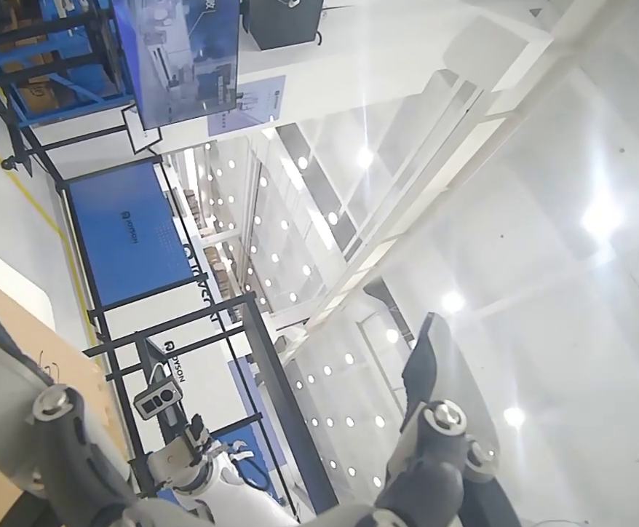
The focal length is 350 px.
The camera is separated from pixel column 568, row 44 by 4.43 meters.
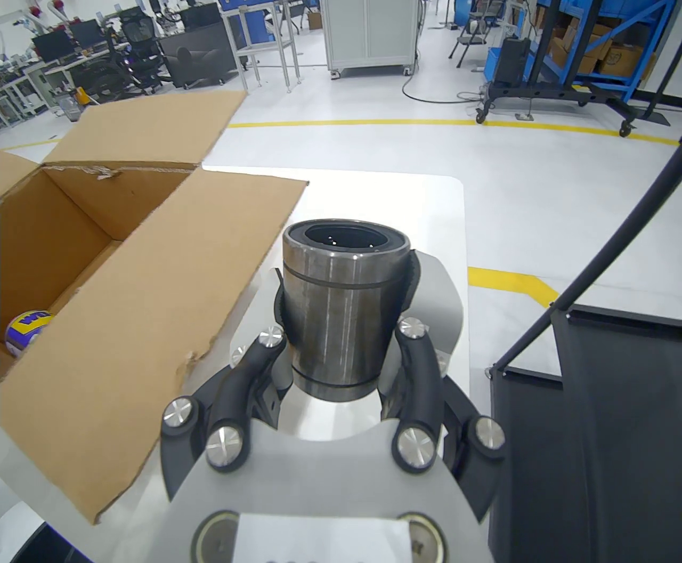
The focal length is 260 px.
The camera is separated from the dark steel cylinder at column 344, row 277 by 0.08 meters.
